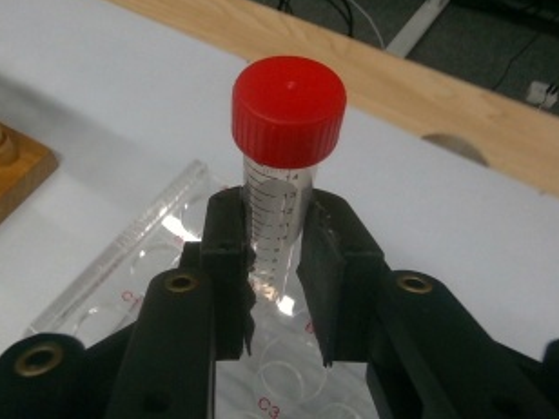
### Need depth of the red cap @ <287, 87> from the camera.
6 cm

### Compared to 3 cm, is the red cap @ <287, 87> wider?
no

